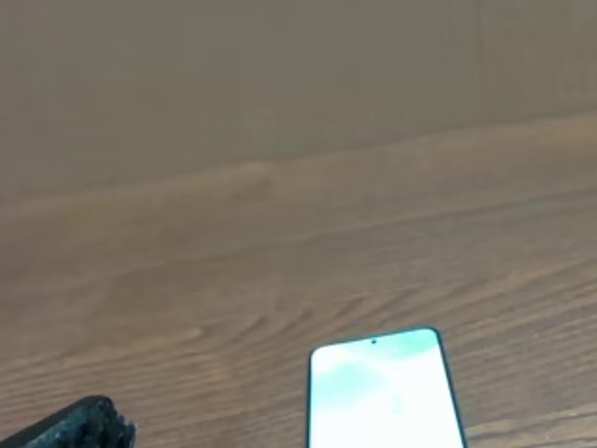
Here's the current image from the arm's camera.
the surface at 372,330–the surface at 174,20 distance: 35.6 cm
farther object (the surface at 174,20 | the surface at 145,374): the surface at 174,20
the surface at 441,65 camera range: 58.8 cm
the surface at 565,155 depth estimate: 52.1 cm
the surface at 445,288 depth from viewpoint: 39.4 cm
